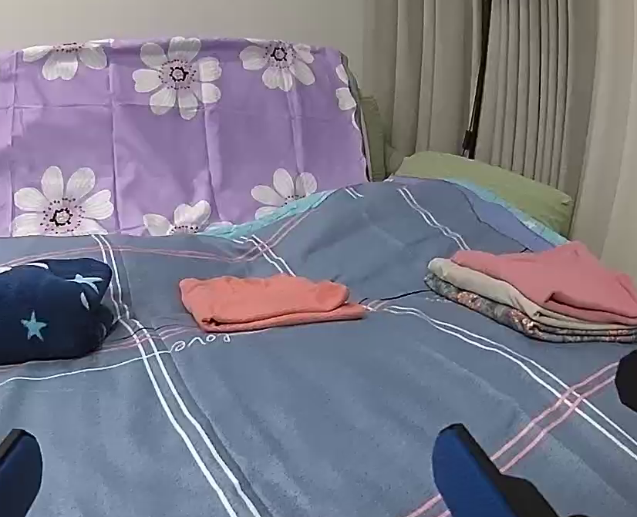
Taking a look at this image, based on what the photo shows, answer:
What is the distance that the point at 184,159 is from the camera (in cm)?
113.1

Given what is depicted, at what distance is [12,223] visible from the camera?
0.90 m

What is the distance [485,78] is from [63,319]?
1267 millimetres

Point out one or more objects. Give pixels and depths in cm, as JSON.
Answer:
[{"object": "bed", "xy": [247, 488], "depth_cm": 31.7}]

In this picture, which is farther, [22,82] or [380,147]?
[380,147]

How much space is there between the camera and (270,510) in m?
0.30

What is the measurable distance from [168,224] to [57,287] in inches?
24.69

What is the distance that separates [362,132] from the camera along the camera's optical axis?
1400mm

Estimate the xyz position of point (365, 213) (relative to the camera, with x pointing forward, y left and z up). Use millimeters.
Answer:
(931, -94, 88)

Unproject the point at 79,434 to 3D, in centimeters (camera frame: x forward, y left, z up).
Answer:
(33.9, 19.6, -14.6)

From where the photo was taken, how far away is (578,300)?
51.6 centimetres

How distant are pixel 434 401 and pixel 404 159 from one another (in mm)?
1098

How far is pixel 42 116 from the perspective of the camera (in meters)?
0.97

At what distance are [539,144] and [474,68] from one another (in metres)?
0.32

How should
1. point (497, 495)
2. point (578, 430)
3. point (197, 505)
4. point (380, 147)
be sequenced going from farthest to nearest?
point (380, 147)
point (578, 430)
point (197, 505)
point (497, 495)

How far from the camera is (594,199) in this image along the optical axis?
103.8cm

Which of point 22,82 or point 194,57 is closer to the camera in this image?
point 22,82

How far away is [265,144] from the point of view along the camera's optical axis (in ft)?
4.08
